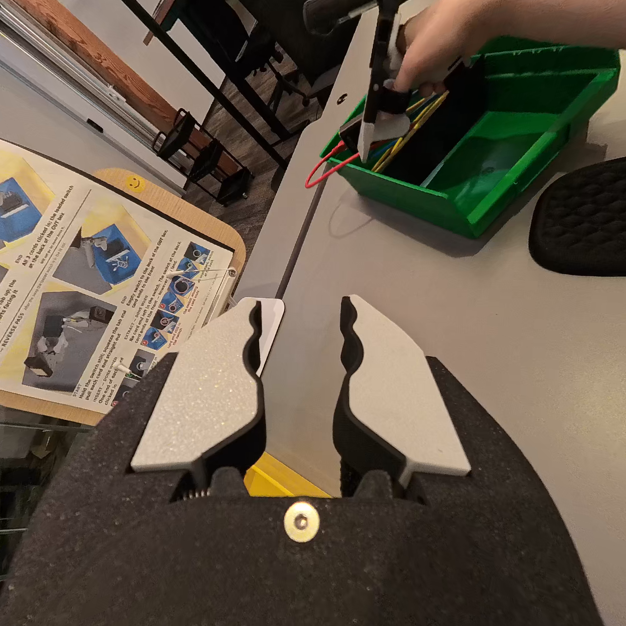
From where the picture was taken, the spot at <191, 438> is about seven centimetres away.
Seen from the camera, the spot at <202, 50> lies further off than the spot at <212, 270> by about four hundred eight centimetres.
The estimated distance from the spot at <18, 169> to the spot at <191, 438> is fifty centimetres.
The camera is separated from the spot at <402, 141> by forty-one centimetres.
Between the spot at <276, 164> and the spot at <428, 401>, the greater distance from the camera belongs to the spot at <276, 164>.
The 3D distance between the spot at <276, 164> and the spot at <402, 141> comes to two hundred forty-one centimetres.
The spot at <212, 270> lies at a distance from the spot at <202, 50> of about five hundred eighty-nine centimetres.
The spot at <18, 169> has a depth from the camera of thirty-six centimetres.
